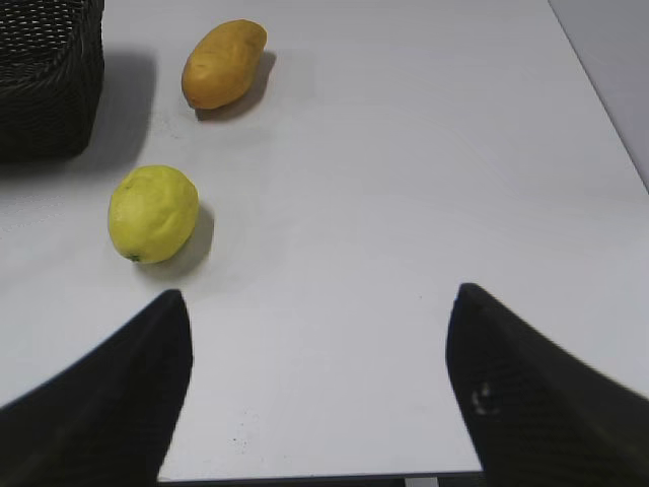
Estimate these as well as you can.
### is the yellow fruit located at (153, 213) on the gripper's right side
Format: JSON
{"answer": false}

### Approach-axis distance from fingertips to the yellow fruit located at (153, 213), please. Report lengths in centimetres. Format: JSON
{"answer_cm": 24.9}

